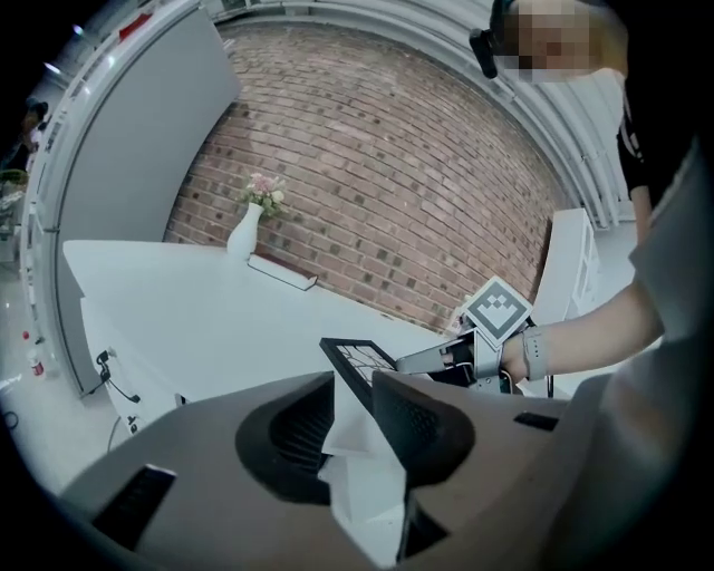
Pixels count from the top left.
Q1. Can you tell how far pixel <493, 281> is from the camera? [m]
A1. ~0.176 m

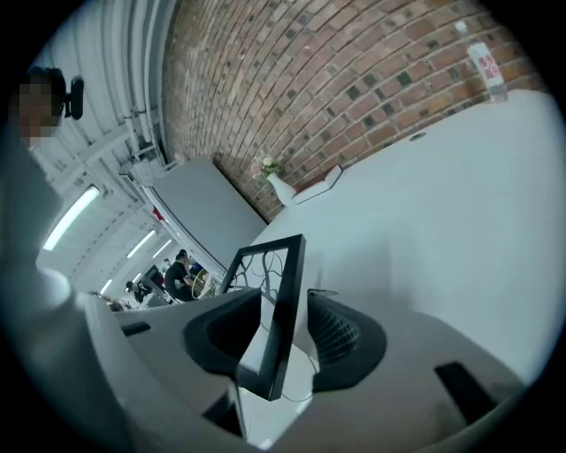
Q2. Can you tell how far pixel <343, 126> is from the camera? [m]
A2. ~0.432 m

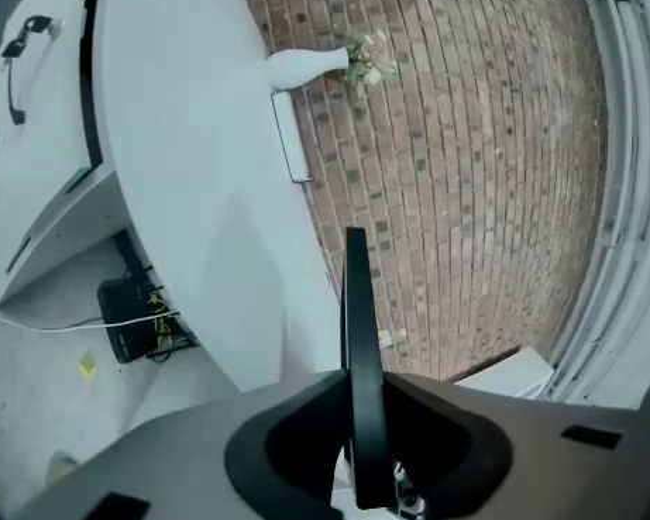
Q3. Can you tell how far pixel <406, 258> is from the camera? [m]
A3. ~0.781 m

